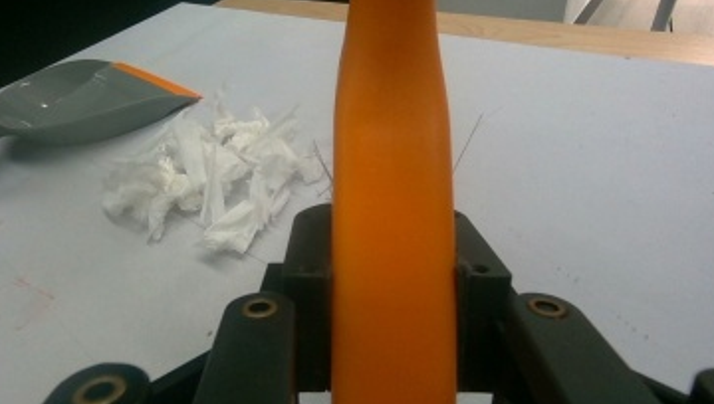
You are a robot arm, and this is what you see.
[request] What is the distance between the spot at (352, 248) and the spot at (211, 0), measured point to point? Answer in cm.
[reply] 75.3
[request] Can you see whether the spot at (66, 371) or the spot at (100, 58) is farther from the camera?
[reply] spot at (100, 58)
[request] Depth of the spot at (352, 248) from the viewer? Answer in cm.
[reply] 7.7
[request] is the spot at (703, 228) closer than 10 cm to the camera
(Y/N)
[reply] N
[request] How far do you reckon the spot at (100, 58) is from the spot at (66, 371)? Answer in cm.
[reply] 43.5
